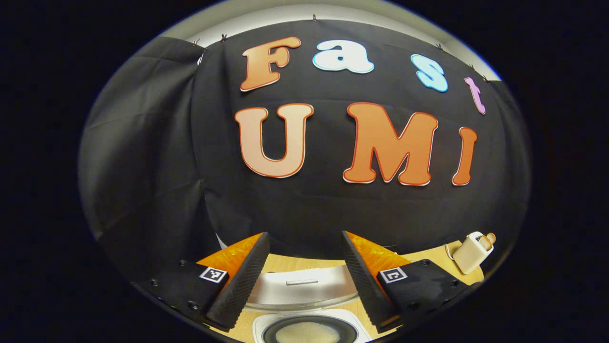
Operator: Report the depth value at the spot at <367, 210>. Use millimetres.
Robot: 528mm.
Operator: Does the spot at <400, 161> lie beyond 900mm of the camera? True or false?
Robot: False.
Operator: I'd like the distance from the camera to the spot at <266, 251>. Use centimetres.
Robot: 13.2cm.
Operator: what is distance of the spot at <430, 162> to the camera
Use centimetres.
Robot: 42.5cm.
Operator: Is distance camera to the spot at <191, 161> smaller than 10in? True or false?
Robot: False.
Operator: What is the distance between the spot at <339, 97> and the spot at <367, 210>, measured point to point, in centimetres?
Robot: 47.1cm.
